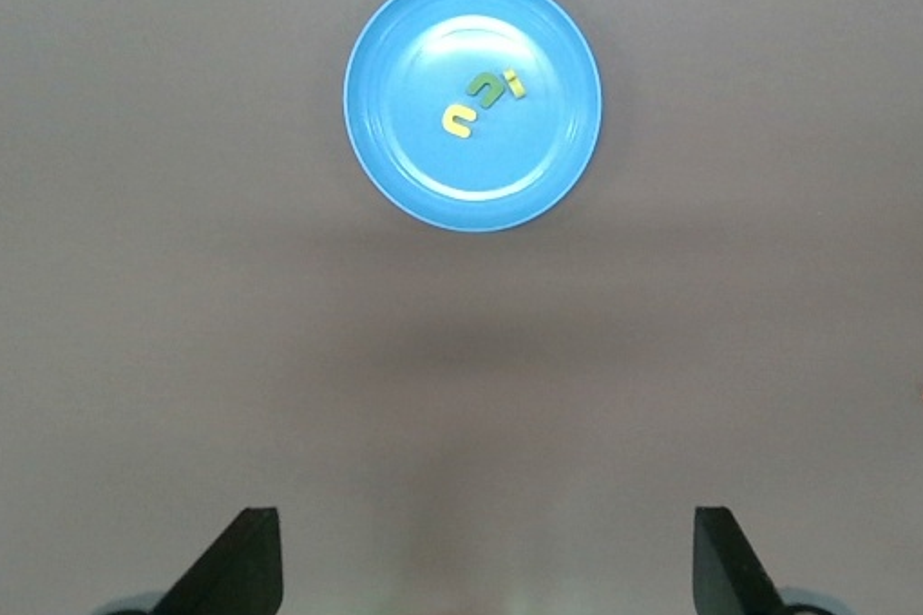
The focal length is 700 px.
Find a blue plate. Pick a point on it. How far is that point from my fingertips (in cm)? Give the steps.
Where the fingertips would meet: pixel (490, 522), depth ≈ 16.4 cm
Blue plate: pixel (475, 82), depth ≈ 55.0 cm
Forward = object depth − fingertip depth = 55.0 − 16.4 = 38.6 cm
Right of the fingertips ≈ -3.6 cm
Down from the fingertips ≈ -20.0 cm
Total distance = √(forward² + right² + down²) = √(38.6² + (-3.6)² + (-20.0)²) = 43.6 cm
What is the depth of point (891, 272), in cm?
61.2
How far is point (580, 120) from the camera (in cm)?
55.4
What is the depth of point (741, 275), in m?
0.608
